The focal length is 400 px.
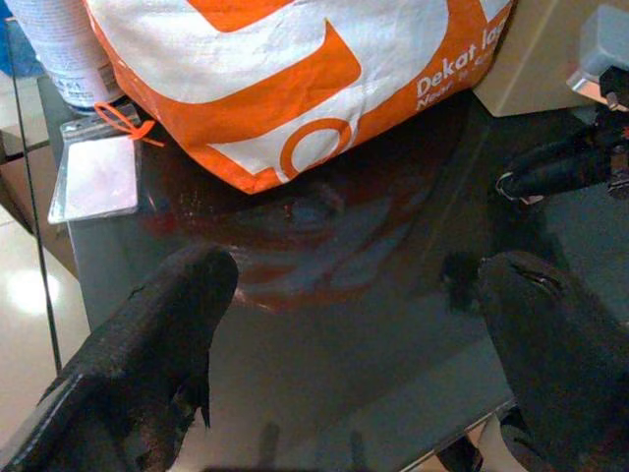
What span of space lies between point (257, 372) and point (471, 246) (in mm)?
175

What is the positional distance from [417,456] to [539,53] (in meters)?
0.322

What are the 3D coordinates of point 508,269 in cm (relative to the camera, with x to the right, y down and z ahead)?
(4.2, 0.8, 8.7)

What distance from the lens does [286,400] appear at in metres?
0.236

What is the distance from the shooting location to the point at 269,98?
25.2 centimetres

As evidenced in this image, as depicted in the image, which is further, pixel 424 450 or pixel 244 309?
pixel 244 309

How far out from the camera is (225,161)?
0.973 ft

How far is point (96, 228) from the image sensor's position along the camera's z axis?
296 millimetres

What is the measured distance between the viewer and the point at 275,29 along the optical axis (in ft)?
0.720

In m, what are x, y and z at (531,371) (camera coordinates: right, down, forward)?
(0.042, 0.027, 0.078)

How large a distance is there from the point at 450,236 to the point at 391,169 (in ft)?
0.254

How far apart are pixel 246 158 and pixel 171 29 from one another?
0.100 meters

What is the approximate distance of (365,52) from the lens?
25.5 centimetres

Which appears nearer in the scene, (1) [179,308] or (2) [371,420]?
(1) [179,308]

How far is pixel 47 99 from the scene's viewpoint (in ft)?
1.271

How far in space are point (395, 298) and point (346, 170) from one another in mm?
120

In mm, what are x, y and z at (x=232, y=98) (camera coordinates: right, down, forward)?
(-52, -85, 247)

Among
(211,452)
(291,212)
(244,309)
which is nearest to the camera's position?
(211,452)

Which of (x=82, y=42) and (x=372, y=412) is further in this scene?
(x=82, y=42)

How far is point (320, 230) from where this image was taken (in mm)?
302

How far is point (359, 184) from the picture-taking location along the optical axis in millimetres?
328

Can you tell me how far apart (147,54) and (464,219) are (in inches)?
9.56

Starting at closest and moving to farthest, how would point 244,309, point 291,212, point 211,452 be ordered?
point 211,452
point 244,309
point 291,212
